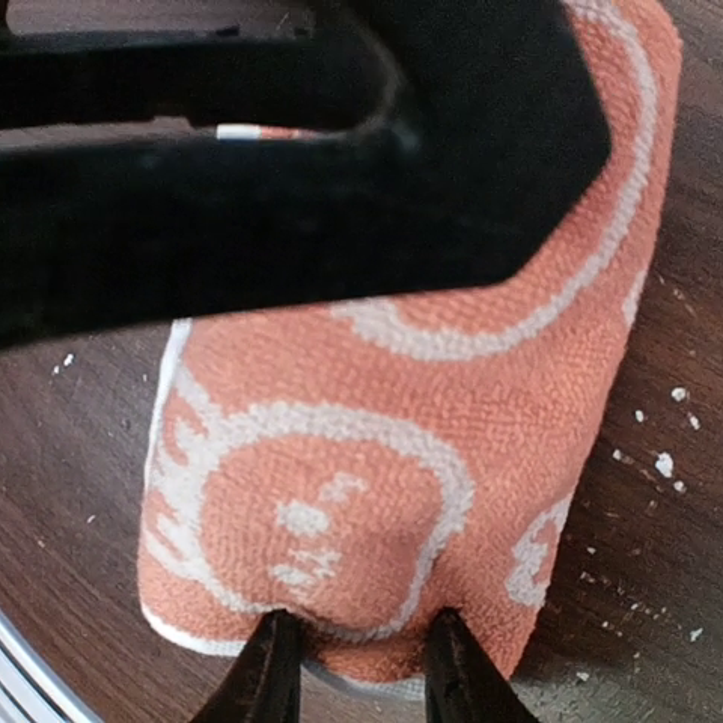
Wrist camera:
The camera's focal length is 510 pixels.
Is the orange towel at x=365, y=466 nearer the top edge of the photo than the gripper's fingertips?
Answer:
Yes.
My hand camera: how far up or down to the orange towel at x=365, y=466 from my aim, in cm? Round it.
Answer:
In the wrist camera image, the vertical offset of the orange towel at x=365, y=466 from the gripper's pointing line is 5 centimetres up.
